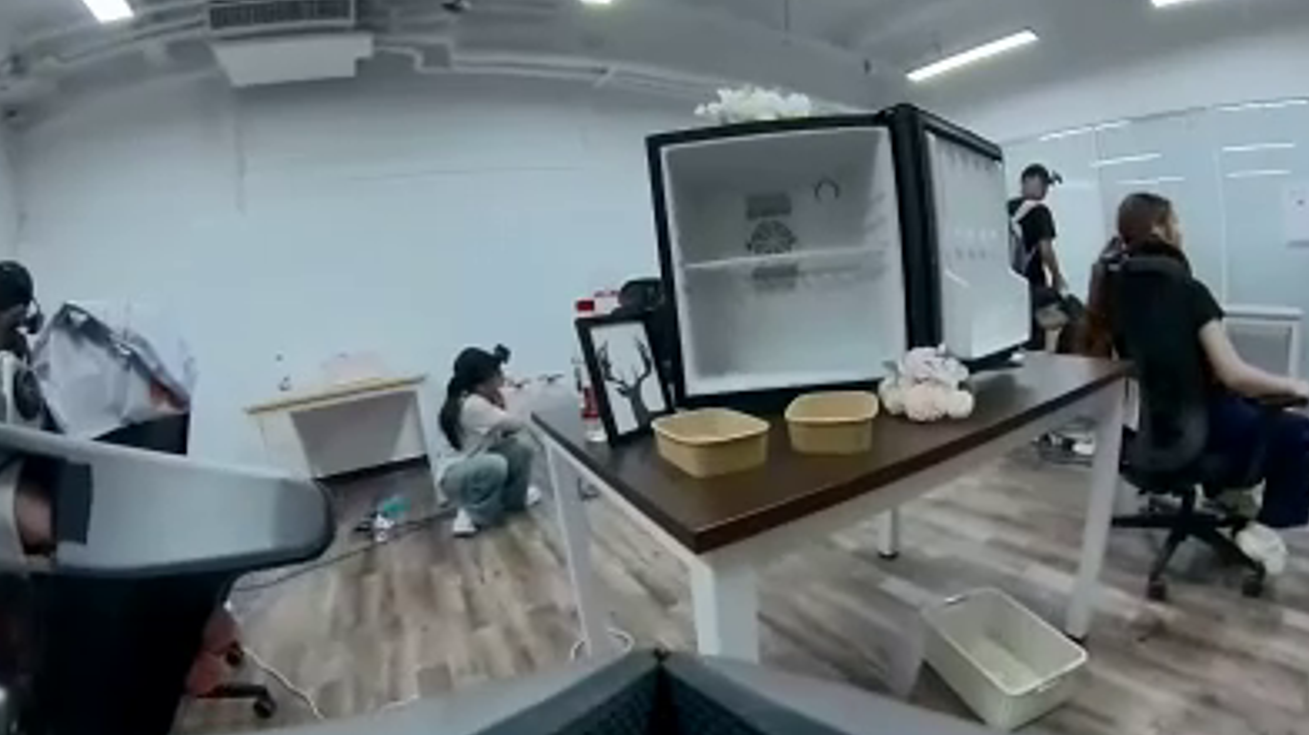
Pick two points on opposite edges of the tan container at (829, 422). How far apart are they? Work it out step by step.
Real size ≈ 10.9 cm
Opposite edges: (786, 422), (873, 422)
Size in pixels = 873 - 786 = 87 px
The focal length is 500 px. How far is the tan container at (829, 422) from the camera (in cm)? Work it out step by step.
Distance = focal length * real size / size in pixels = 500 * 10.9 / 87 = 62.6 cm
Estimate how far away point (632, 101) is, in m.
3.81
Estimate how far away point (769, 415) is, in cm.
86.5
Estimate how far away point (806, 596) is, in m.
1.61
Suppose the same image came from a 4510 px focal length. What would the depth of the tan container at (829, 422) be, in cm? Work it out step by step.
Distance = focal length * real size / size in pixels = 4510 * 10.9 / 87 = 565.0 cm
